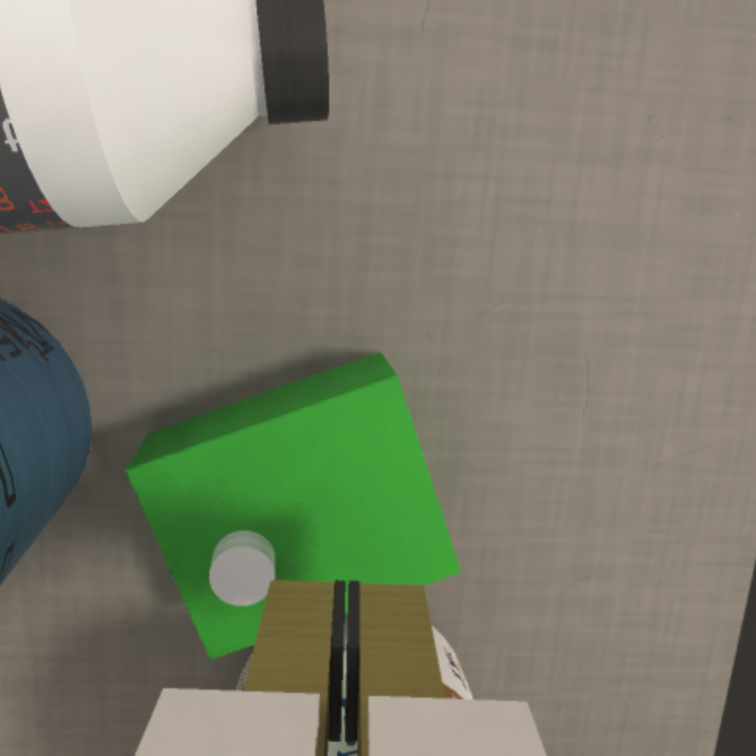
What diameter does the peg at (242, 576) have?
1.6 cm

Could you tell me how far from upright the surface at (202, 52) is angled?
52°

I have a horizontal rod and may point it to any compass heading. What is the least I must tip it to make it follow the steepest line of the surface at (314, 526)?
0°

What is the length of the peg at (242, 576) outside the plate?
0.9 cm

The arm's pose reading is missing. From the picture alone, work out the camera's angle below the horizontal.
74°

